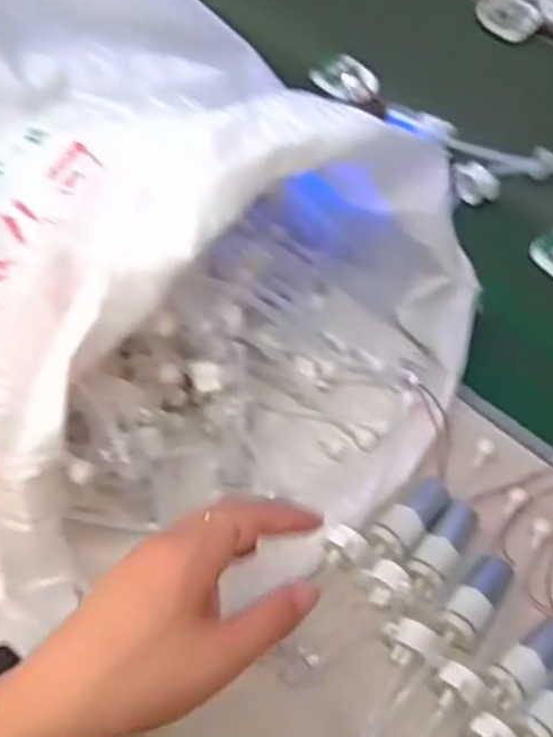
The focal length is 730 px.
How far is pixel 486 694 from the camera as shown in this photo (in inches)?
15.29

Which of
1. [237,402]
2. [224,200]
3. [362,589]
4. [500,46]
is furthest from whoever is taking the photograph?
[500,46]

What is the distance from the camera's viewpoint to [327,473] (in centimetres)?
49.3

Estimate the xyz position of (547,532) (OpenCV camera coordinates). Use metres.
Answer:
(0.178, 0.108, 0.449)

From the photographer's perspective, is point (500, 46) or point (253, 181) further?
point (500, 46)

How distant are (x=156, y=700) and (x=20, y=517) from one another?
0.135 metres

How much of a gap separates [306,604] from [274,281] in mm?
292

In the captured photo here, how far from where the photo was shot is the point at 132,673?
28.0 cm

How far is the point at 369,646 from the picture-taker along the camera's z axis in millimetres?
413

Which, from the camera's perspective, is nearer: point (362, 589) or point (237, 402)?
point (362, 589)

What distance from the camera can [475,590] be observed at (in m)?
0.419

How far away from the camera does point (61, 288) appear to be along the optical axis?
1.237 ft

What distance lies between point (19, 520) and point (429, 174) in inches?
12.79

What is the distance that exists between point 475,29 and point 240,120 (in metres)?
0.521

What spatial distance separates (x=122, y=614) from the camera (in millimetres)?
287

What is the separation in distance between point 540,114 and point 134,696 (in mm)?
747

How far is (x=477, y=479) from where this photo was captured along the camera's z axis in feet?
1.562

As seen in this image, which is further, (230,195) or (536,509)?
(536,509)

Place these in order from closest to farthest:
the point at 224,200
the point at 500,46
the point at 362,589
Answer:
the point at 224,200 < the point at 362,589 < the point at 500,46

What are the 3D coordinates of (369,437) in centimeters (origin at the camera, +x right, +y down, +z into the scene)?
(6.6, 5.1, 50.3)

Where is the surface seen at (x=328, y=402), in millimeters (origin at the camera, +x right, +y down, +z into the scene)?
(39, 27, 519)

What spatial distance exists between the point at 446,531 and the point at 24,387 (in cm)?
26.1

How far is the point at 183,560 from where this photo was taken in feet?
1.001
